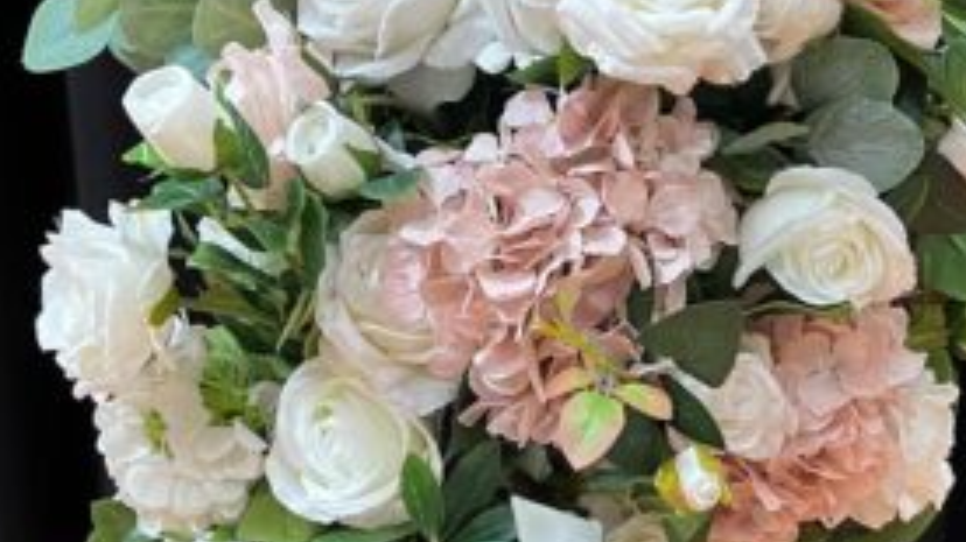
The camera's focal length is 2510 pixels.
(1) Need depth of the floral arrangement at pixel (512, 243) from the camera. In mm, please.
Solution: ~1092 millimetres
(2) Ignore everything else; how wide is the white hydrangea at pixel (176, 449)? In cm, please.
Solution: ~7.9 centimetres
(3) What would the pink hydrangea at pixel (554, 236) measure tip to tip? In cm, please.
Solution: ~16.0 centimetres
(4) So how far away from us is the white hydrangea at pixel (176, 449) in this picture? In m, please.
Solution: ~1.191 metres
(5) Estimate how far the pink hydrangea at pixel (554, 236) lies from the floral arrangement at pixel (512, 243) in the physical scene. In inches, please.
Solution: ~0.7 inches
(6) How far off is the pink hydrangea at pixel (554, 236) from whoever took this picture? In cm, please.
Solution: ~109.3 centimetres
